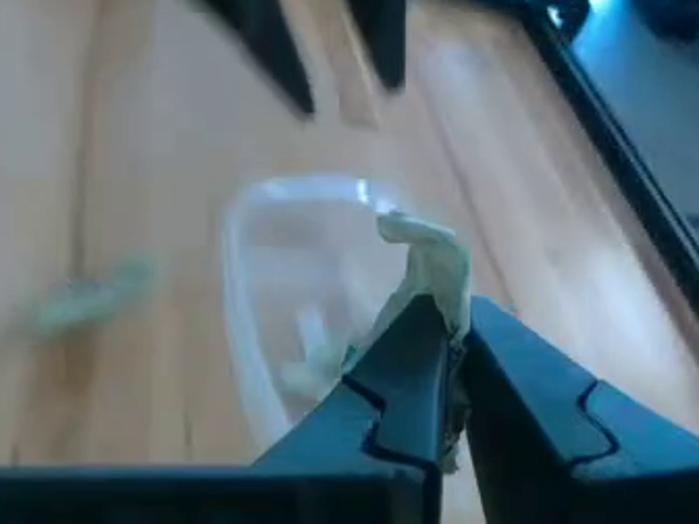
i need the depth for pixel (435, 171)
41.0 cm
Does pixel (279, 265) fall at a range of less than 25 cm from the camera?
no
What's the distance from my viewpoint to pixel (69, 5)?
39.6 cm
